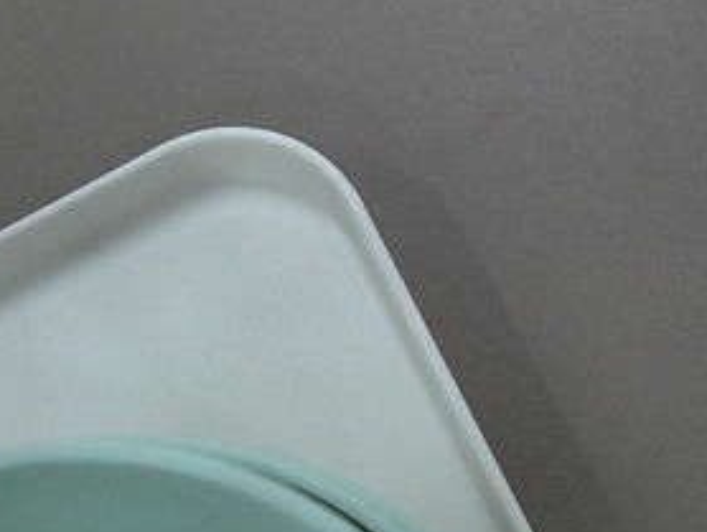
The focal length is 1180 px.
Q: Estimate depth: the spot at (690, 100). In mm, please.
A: 264 mm
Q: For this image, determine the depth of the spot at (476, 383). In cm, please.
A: 25.9 cm
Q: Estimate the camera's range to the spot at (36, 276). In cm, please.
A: 28.3 cm
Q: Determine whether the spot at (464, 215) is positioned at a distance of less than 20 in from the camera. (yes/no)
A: yes
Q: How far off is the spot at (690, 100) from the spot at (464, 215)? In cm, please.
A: 5.8 cm
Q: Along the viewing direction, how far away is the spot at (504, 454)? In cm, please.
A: 25.4 cm
